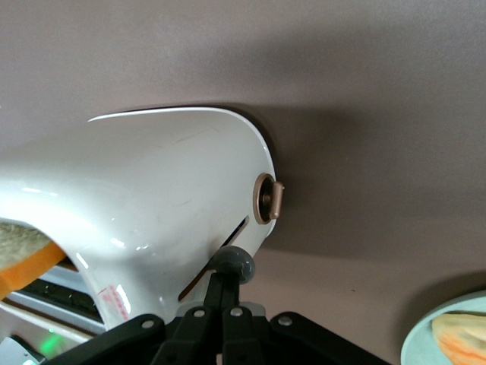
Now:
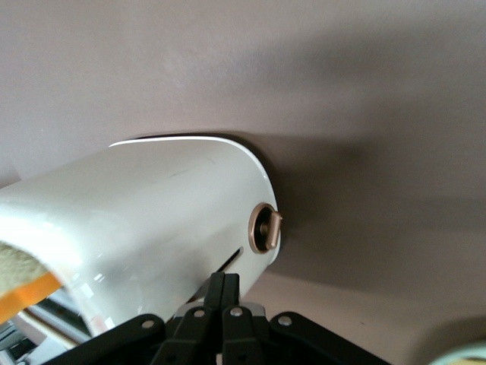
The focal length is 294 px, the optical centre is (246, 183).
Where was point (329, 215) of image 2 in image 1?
[326, 186]
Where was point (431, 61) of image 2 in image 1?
[434, 29]
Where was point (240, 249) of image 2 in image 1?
[246, 219]
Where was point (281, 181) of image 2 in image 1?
[278, 153]
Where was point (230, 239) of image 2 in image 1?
[238, 208]
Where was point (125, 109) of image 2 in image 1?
[106, 81]
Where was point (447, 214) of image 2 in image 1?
[440, 179]
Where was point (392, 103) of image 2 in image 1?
[393, 71]
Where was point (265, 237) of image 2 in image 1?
[268, 207]
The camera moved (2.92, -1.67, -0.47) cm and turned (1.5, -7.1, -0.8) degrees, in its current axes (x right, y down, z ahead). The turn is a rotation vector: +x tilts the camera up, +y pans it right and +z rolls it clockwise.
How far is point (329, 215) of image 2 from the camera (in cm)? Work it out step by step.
Same point in image 1: (326, 186)
Lens distortion: small
With the camera's turn undone = (326, 186) rotated by (-1.5, 7.1, 0.8) degrees = (367, 195)
Shift in x = 367 - 329 = 38 px
Pixels from centre = 367 - 246 = 121 px
Depth = (focal length × move right - pixels from centre × move ahead) / shift = (294 × 2.92 - 121 × (-0.47)) / 38 = (858.48 - (-56.87)) / 38 = 915.35 / 38 = 24.1 cm
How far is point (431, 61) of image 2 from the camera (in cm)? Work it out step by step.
Same point in image 1: (434, 29)
Lens distortion: small
With the camera's turn undone = (434, 29) rotated by (-1.5, 7.1, 0.8) degrees = (489, 28)
Shift in x = 489 - 431 = 58 px
Pixels from centre = 489 - 246 = 243 px
Depth = (focal length × move right - pixels from centre × move ahead) / shift = (294 × 2.92 - 243 × (-0.47)) / 58 = (858.48 - (-114.21)) / 58 = 972.69 / 58 = 16.8 cm
